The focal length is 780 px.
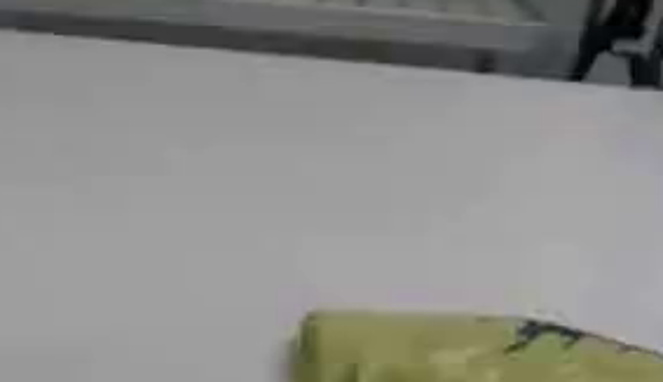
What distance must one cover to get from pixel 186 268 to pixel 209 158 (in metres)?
0.113

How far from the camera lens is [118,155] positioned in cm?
40.9

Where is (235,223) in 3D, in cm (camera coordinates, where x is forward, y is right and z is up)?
(35.6, -4.4, -1.6)

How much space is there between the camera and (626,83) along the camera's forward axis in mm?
1243

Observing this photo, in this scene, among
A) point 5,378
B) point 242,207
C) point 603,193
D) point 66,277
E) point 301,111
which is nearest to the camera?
point 5,378

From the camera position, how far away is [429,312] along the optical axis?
0.304m

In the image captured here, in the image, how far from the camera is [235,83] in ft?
1.760

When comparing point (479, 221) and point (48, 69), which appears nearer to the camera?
point (479, 221)

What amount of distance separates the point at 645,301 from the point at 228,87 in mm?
304

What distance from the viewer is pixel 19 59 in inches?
21.11

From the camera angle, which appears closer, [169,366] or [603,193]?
[169,366]

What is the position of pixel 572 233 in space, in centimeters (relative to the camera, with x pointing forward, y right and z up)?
(38.4, 11.9, -2.2)

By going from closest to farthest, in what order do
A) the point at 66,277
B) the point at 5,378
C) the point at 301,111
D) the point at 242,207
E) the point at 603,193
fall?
the point at 5,378, the point at 66,277, the point at 242,207, the point at 603,193, the point at 301,111

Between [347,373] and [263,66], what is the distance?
1.184ft

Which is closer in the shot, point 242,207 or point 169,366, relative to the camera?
point 169,366

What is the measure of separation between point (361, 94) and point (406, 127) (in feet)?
0.201

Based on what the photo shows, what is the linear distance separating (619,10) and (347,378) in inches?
46.59

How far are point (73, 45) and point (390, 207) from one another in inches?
12.19

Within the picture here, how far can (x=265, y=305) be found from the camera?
11.73 inches

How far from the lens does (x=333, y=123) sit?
48.6 cm

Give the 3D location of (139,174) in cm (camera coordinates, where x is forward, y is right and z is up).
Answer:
(39.2, -9.7, 0.8)

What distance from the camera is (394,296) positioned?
31.3 cm

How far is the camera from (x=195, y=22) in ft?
3.432
